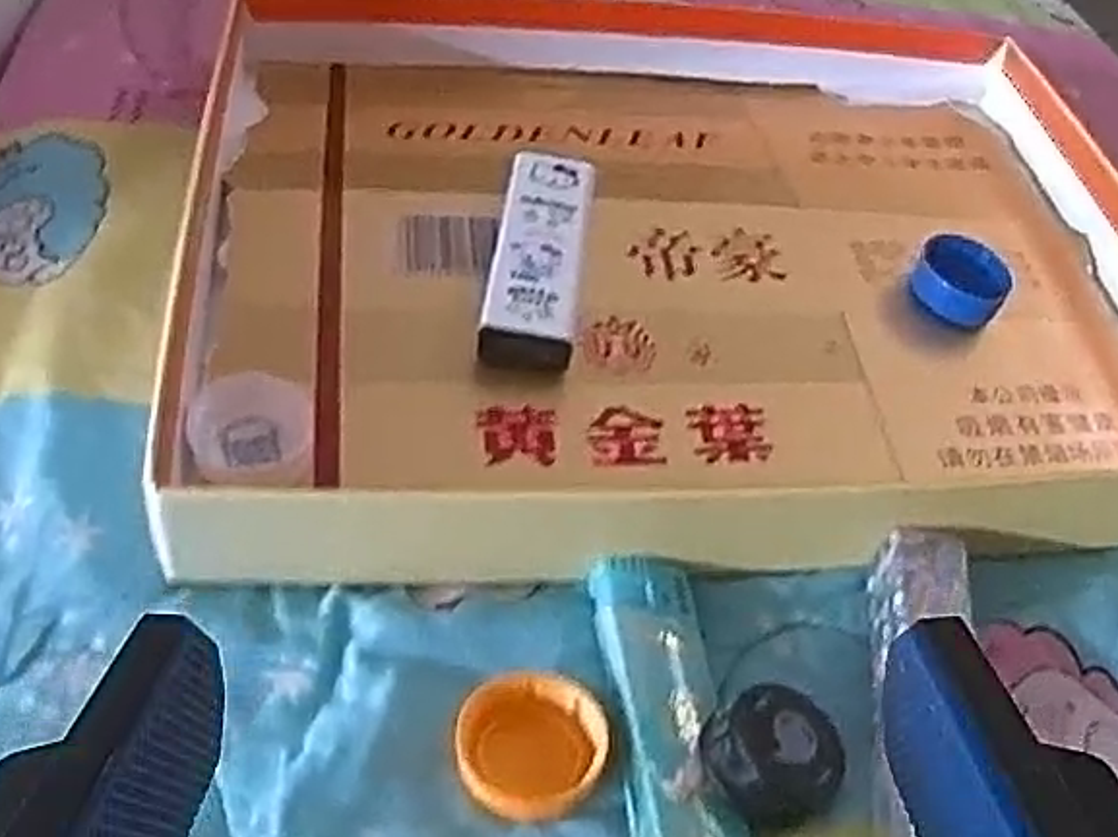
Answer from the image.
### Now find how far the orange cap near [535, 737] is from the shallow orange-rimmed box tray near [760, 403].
approximately 12.1 centimetres

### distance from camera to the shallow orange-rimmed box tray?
approximately 32.1 centimetres

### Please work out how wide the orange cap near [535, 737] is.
approximately 3.2 centimetres

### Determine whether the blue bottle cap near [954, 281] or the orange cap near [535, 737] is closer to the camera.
the orange cap

